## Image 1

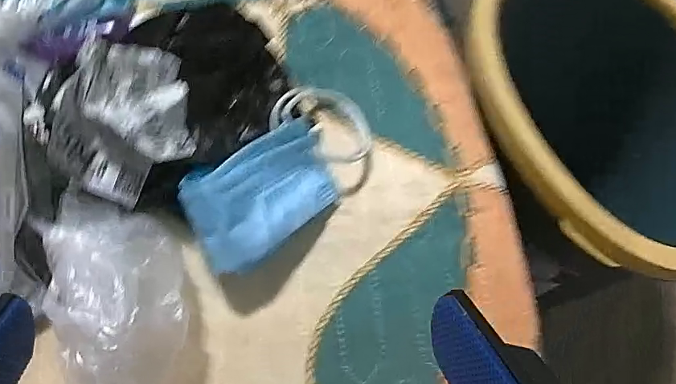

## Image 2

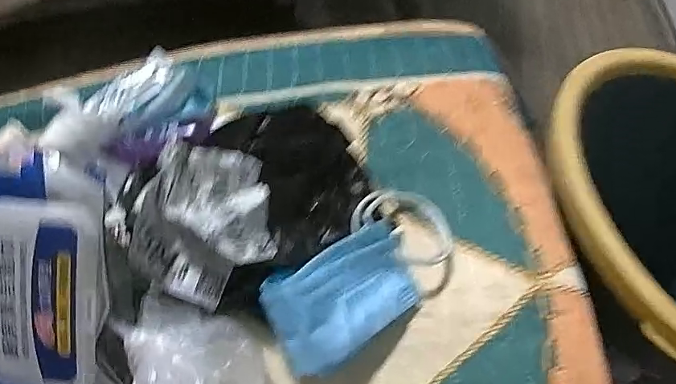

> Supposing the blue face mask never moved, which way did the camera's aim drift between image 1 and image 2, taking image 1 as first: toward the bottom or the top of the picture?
The top
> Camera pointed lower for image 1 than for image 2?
Yes
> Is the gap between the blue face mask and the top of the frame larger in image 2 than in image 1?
Yes
